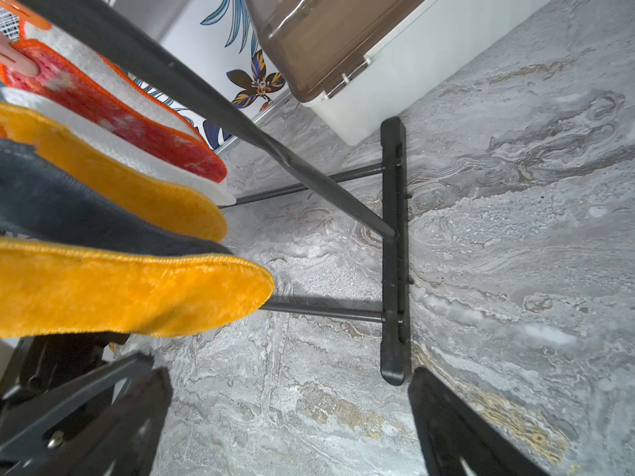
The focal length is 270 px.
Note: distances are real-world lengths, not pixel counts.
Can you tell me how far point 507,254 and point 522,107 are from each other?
0.156 m

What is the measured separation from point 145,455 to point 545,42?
476 millimetres

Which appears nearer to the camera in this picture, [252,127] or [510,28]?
[252,127]

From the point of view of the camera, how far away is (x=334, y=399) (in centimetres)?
35.7

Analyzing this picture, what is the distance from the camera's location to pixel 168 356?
557 millimetres

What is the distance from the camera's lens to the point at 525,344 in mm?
277

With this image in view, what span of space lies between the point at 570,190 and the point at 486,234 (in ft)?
0.255

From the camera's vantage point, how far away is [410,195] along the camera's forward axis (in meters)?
0.364

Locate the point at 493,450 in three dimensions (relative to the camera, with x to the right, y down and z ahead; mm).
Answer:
(42, 47, 69)

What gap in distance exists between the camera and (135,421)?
0.227 ft

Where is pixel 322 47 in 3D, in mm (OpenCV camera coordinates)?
(4, -181, 271)

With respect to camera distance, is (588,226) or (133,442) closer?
(133,442)

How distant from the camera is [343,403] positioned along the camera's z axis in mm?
351

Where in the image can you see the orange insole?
[86,284]

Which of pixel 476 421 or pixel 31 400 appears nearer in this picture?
pixel 476 421

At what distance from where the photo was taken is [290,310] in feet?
1.326

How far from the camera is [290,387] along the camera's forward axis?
0.394 m

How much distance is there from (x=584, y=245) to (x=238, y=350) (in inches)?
18.27
